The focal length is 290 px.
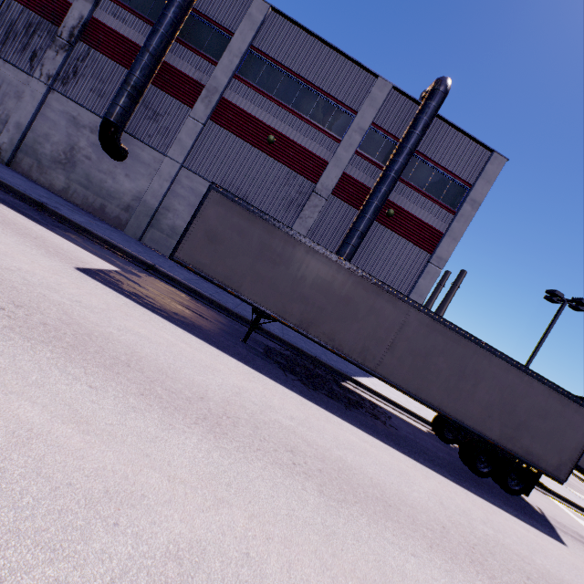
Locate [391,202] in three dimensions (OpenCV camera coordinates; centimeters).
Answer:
(588, -529, 1717)

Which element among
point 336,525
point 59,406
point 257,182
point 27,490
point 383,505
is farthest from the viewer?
point 257,182

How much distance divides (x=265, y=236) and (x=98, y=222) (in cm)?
1068

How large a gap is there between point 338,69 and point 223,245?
46.4 ft

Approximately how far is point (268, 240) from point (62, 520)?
26.5ft

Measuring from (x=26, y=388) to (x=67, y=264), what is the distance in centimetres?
553

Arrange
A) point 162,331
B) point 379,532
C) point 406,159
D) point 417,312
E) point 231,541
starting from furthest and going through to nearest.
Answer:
point 406,159, point 417,312, point 162,331, point 379,532, point 231,541

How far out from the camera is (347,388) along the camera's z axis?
38.1 feet

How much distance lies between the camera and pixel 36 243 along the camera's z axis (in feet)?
25.7

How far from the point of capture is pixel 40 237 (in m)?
8.44

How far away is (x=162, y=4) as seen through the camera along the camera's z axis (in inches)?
634

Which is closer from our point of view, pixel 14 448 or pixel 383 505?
pixel 14 448

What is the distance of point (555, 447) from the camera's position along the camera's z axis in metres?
9.90

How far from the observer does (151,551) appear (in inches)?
94.0

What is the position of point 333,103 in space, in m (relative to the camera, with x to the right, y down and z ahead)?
(2.38, -10.82, 16.77)

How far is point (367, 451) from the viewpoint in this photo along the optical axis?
6.77 metres

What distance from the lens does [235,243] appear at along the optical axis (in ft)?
31.1

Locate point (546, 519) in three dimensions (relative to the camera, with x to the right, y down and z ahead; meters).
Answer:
(8.24, 7.38, 9.47)

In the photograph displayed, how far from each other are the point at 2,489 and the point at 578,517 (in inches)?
765

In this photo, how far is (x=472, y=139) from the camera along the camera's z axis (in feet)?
56.2

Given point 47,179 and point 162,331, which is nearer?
point 162,331

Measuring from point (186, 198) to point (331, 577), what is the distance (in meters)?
17.1

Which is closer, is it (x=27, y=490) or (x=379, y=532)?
(x=27, y=490)
